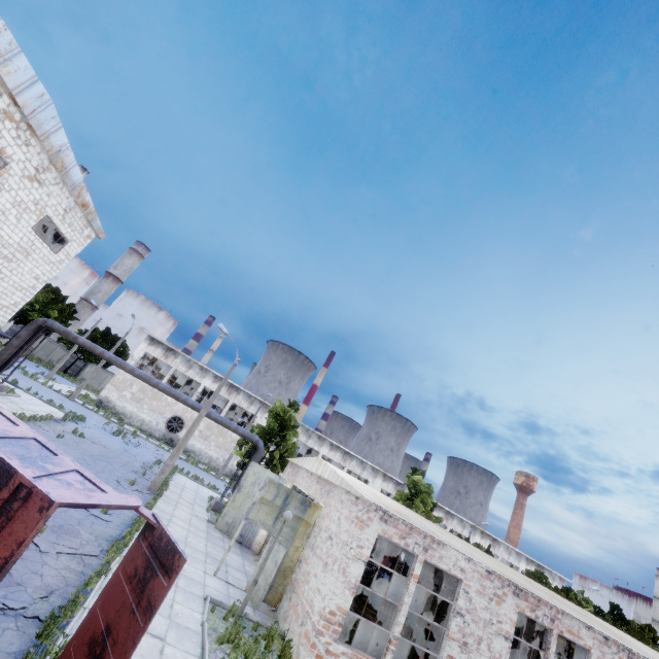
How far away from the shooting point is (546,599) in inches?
489

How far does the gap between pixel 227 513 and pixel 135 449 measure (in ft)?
45.5

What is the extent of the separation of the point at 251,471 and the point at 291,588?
7692 millimetres

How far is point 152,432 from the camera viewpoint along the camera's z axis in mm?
38688

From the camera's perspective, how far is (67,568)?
8.53 metres

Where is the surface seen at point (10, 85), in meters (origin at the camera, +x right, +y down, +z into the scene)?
(-11.32, -8.65, 11.70)

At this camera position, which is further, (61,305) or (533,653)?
(61,305)

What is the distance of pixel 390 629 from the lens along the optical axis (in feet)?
34.5

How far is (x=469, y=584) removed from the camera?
11602 mm

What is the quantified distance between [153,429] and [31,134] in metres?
33.1

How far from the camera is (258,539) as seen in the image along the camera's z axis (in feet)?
58.6

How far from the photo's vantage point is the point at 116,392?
38.5 meters

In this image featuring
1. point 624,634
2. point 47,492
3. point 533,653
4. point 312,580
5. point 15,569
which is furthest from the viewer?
point 624,634

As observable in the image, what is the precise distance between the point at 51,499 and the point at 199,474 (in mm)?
32623

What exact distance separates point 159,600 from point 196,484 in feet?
86.0

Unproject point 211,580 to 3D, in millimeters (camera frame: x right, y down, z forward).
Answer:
(-4392, 9339, 12273)

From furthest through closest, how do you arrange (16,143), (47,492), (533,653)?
(533,653)
(16,143)
(47,492)

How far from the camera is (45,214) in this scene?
16.7m

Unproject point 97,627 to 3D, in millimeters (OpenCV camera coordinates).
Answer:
(-3223, 4138, 4574)

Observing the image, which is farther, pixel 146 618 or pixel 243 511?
pixel 243 511

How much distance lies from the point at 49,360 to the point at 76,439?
43548 mm

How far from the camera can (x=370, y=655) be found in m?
10.2

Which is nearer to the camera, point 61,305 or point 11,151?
point 11,151
